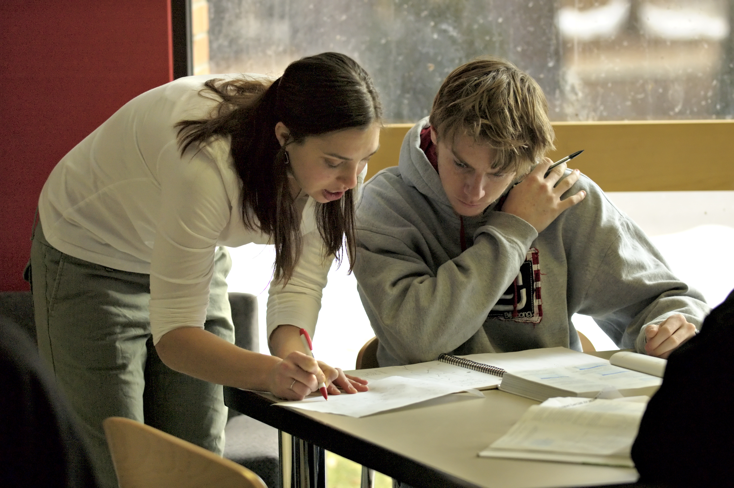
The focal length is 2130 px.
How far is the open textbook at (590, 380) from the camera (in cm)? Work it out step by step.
Endpoints: (499, 385), (660, 377)
Real size ≈ 25.7 cm
Size in pixels = √((660 − 499)² + (385 − 377)²) = 161 px
Distance = focal length × real size ÷ size in pixels = 2130 × 25.7 ÷ 161 = 340.0 cm
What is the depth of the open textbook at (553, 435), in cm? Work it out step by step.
Endpoints: (479, 452), (634, 463)
Real size ≈ 23.1 cm
Size in pixels = √((634 − 479)² + (463 − 452)²) = 155 px
Distance = focal length × real size ÷ size in pixels = 2130 × 23.1 ÷ 155 = 317.4 cm
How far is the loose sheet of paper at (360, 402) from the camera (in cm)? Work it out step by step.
Endpoints: (276, 404), (468, 388)
Real size ≈ 30.1 cm
Size in pixels = √((468 − 276)² + (404 − 388)²) = 193 px
Distance = focal length × real size ÷ size in pixels = 2130 × 30.1 ÷ 193 = 332.2 cm
